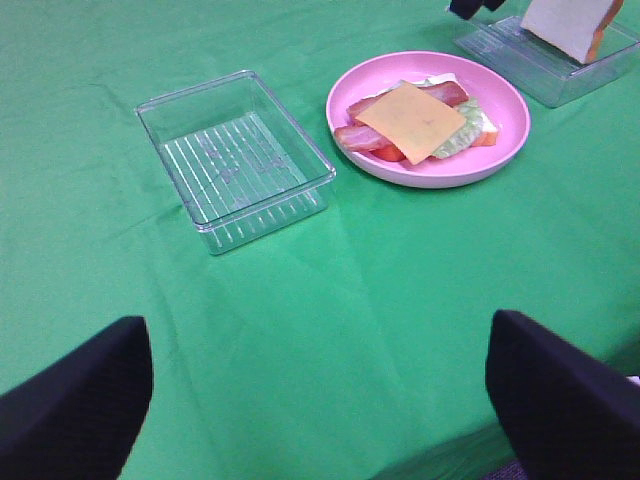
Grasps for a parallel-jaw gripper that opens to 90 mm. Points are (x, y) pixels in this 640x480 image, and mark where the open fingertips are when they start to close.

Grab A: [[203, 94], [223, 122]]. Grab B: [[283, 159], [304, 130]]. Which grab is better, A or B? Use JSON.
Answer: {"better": "A", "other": "off_balance"}

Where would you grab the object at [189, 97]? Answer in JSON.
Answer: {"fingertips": [[260, 135], [298, 119]]}

